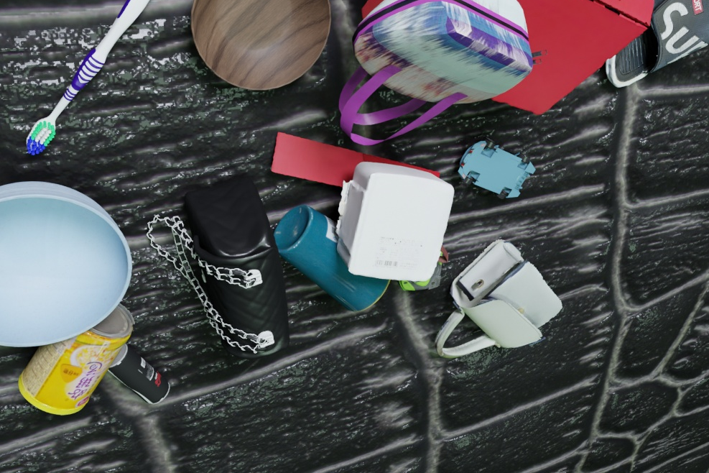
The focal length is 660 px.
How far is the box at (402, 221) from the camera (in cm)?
67.7
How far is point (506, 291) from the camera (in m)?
0.855
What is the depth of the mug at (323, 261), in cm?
71.3
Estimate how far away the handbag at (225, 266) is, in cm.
63.3
